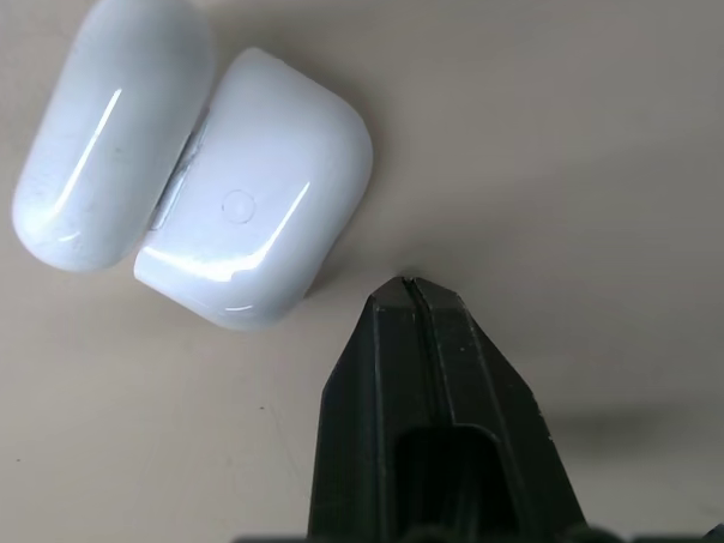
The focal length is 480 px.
1. Is pixel 272,32 nearer than 2 inches to the camera or not?
Options: Yes | No
No
2. Give the depth of pixel 477,285 relative to the camera.
Options: 3.8 inches | 8.1 inches
3.8 inches
3. In this photo, does pixel 74,70 lie less than 1 inch from the point the shot was taken from?
Options: Yes | No
No
